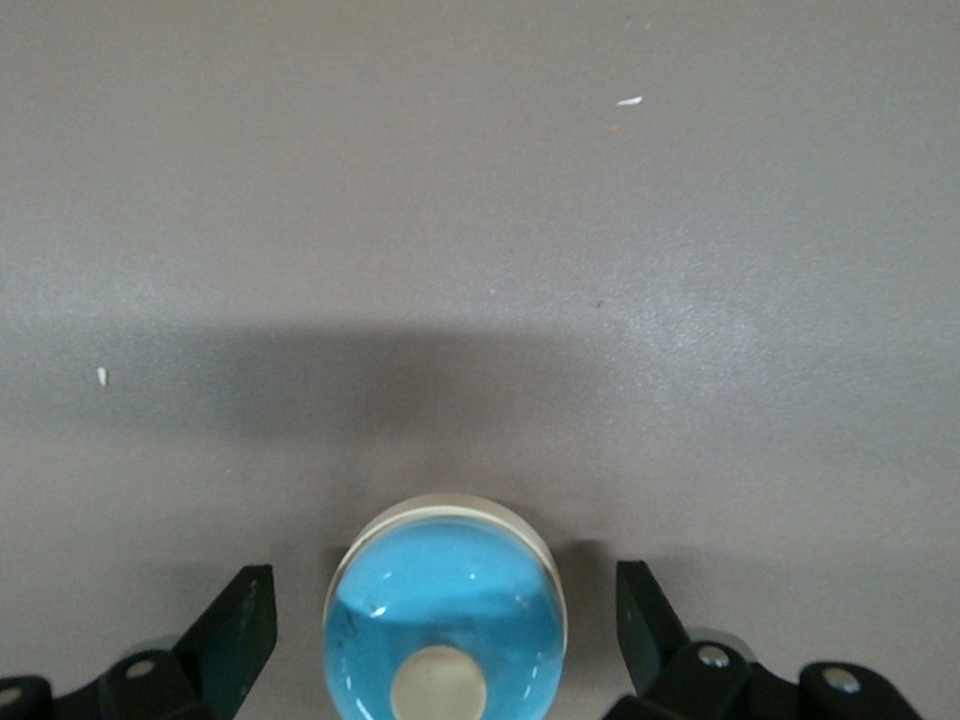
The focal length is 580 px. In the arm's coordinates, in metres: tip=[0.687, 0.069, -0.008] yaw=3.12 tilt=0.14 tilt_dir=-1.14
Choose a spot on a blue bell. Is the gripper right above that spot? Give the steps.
Blue bell: at (446, 615)
Where the gripper would land: (445, 573)
Gap right in the picture ≈ 0.005 m
Gap up in the picture ≈ 0.004 m
Picture right, in the arm's axes = (cos(yaw), sin(yaw)) = (cos(3.12), sin(3.12)) = (-1.000, 0.022)
Picture up, in the arm's axes = (-sin(yaw), cos(yaw)) = (-0.022, -1.000)
Move = gap right × picture right + gap up × picture up = 0.005 × (-1.000, 0.022) + 0.004 × (-0.022, -1.000) = (-0.005, -0.004) m
Target = tip + move = (0.687, 0.069) + (-0.005, -0.004) = (0.682, 0.065) m
Length of the move = √((-0.005)² + (-0.004)²) = 0.006 m
Lined up (within 0.02 m)? 0.006 < 0.02, so yes
